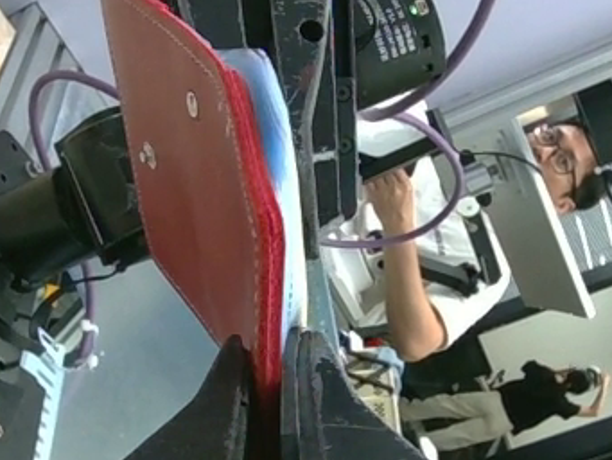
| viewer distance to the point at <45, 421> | 469 mm |
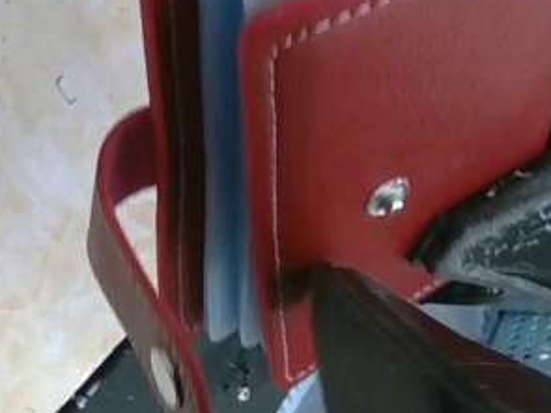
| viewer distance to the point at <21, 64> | 346 mm |
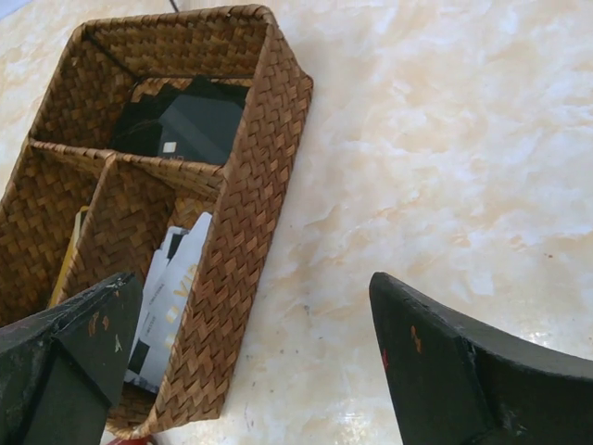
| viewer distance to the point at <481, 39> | 284 mm |
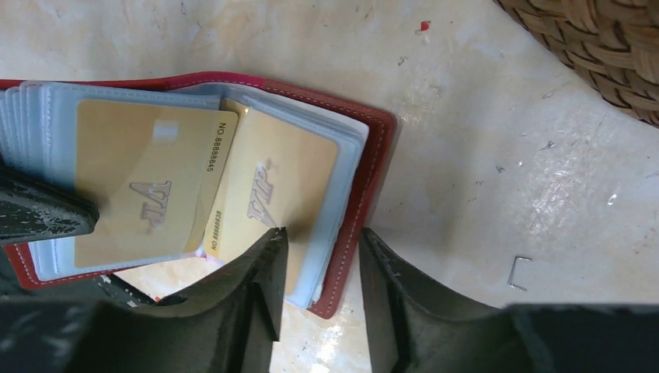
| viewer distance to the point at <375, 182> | 143 mm |
